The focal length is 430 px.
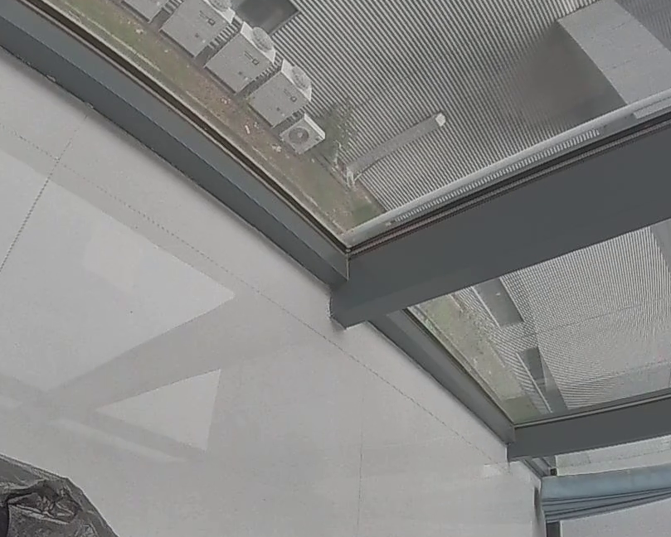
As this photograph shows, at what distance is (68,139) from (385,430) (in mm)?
905

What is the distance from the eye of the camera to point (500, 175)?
0.831 meters

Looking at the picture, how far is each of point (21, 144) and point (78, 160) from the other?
9.3cm

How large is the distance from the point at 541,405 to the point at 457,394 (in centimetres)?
46.2

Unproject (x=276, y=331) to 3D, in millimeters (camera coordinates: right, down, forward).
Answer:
(-110, 118, 804)

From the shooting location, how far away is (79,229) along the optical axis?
52.7 centimetres

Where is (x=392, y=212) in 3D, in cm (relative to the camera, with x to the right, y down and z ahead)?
(12.2, -11.9, 93.7)

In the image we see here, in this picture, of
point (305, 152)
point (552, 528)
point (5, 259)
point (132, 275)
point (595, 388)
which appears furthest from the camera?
point (552, 528)

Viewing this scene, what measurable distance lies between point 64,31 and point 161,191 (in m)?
0.320

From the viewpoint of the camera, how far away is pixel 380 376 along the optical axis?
1.067m

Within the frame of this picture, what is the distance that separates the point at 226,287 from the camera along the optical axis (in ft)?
2.412

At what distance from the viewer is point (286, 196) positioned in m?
0.906

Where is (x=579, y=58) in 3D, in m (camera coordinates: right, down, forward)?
(0.391, -0.336, 0.636)

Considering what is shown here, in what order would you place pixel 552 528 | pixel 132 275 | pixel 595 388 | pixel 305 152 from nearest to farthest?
pixel 132 275 → pixel 305 152 → pixel 595 388 → pixel 552 528

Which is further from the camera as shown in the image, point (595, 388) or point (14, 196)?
point (595, 388)

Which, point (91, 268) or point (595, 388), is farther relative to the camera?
point (595, 388)

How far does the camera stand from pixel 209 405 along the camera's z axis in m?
0.609

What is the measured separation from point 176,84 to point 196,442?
617 mm

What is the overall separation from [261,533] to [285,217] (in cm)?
59.4

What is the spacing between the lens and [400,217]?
94.7cm

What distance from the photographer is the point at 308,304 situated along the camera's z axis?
93.1 centimetres

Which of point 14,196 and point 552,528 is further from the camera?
point 552,528

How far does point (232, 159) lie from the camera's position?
81.0 centimetres
